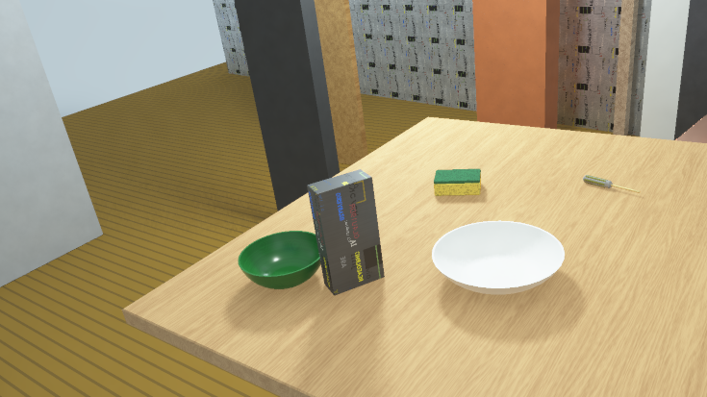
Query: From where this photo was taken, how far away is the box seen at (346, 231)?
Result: Approx. 87.4 cm.
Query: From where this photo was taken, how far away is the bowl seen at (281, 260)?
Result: Approx. 100.4 cm.
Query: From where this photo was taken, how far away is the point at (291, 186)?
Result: Approx. 240.3 cm.
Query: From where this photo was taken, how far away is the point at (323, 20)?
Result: Approx. 281.0 cm.
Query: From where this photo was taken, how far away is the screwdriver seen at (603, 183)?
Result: Approx. 110.5 cm.
